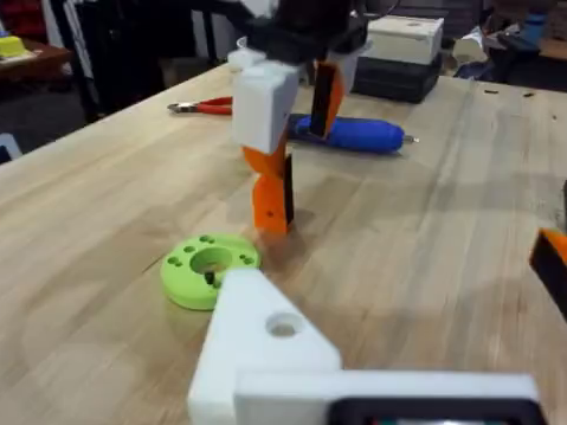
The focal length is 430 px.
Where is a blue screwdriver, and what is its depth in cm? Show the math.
Position in the image: (365, 135)
Endpoints: (351, 150), (353, 119)
Span in pixels = √((353 − 351)² + (150 − 119)²) = 31 px
Actual span ≈ 4.3 cm
Distance from the camera = focal length × actual span / span in pixels = 430 × 4.3 / 31 = 59.6 cm
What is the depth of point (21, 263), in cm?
41.6
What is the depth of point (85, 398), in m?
0.30
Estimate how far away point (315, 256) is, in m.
0.43
